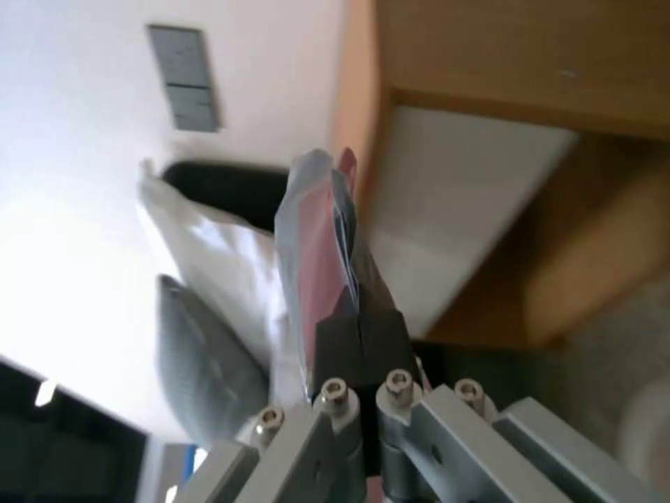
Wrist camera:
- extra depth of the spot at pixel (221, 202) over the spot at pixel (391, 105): 51.3 centimetres
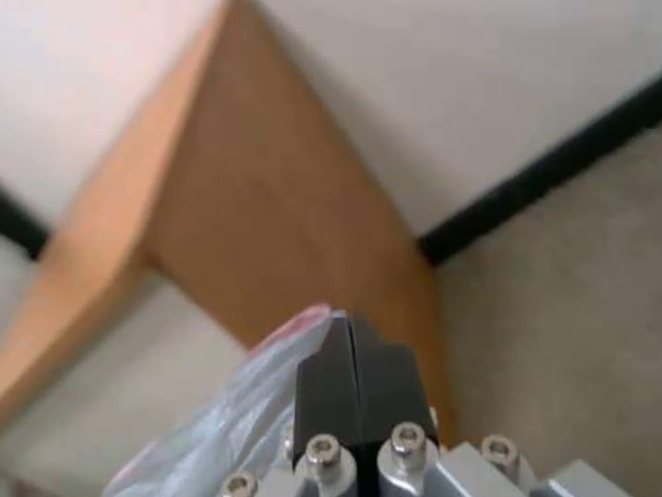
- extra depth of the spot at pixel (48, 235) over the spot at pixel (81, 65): 13.9 centimetres
